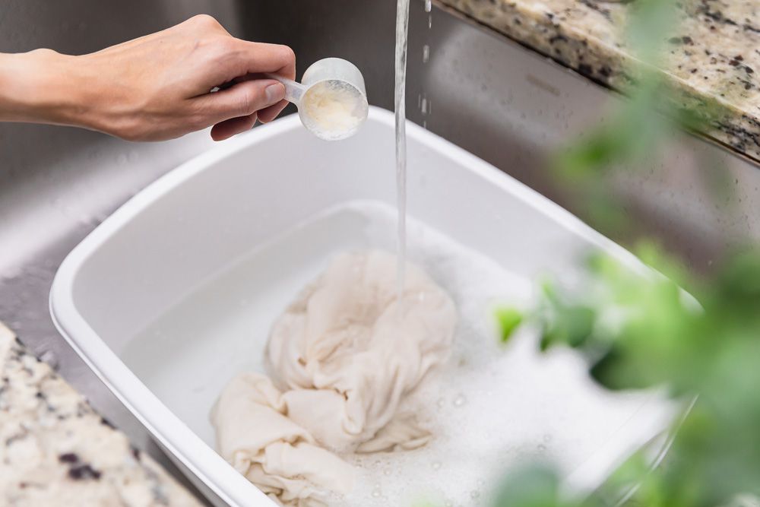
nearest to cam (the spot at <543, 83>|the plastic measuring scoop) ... The plastic measuring scoop.
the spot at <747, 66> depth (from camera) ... 871 mm.
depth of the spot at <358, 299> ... 1008 mm.
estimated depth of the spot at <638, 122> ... 380 mm.
